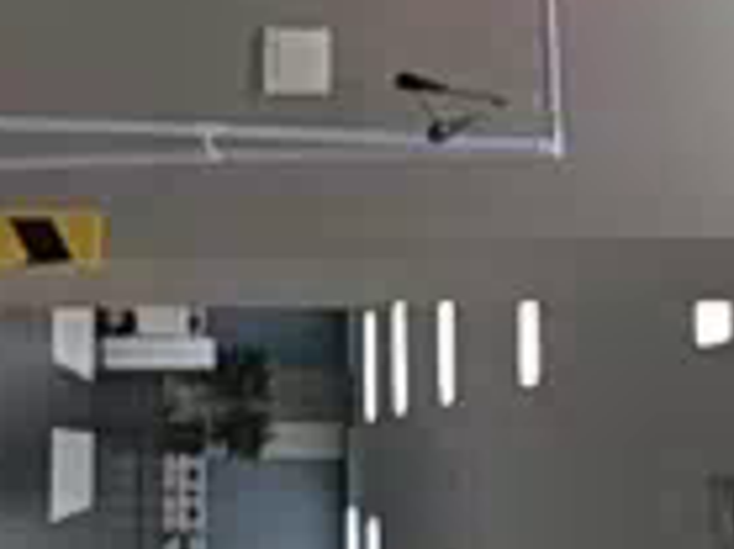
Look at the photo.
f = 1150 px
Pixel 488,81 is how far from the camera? 220.4 centimeters
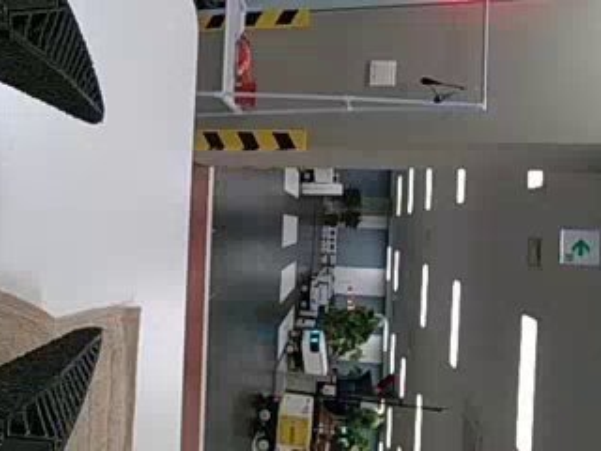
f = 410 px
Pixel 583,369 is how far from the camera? 300.5 centimeters
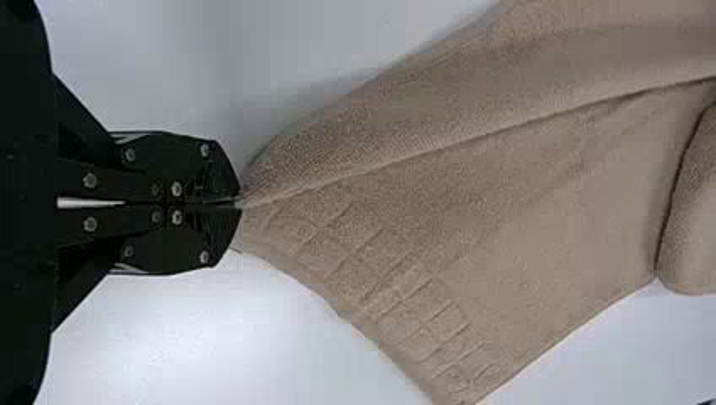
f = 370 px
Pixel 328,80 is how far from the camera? 24.1 centimeters
